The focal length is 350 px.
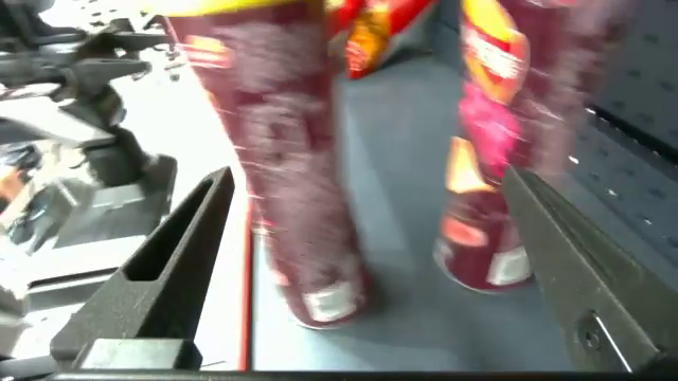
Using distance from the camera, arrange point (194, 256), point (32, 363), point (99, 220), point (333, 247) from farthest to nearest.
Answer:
point (99, 220) → point (32, 363) → point (333, 247) → point (194, 256)

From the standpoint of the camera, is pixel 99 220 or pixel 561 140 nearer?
pixel 561 140

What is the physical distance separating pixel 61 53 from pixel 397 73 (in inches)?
17.24

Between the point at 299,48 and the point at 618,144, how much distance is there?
0.265 m

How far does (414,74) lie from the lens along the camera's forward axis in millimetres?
510

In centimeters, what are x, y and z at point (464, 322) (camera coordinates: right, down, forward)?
(8.4, 8.7, 23.0)

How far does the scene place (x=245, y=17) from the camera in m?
0.108

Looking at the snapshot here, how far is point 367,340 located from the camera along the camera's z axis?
0.755ft

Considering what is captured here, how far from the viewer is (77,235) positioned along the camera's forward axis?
500mm

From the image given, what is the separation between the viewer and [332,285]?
8.13 inches

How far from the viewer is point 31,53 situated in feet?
1.378

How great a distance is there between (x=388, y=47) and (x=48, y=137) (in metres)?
0.511

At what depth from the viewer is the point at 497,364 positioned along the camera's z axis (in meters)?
0.210

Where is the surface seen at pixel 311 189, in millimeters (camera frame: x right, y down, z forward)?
(-12, -1, 159)

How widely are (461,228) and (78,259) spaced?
0.501 m

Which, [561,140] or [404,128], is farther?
[404,128]

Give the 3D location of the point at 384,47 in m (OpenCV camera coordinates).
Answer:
(0.069, -0.217, 0.518)

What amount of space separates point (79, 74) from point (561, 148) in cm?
52.1

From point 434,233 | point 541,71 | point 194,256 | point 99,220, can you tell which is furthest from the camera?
point 99,220

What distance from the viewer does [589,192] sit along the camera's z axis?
28.9cm

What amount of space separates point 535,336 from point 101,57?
1.865 feet

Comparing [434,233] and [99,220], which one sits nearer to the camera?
[434,233]

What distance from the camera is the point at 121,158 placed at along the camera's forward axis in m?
0.541
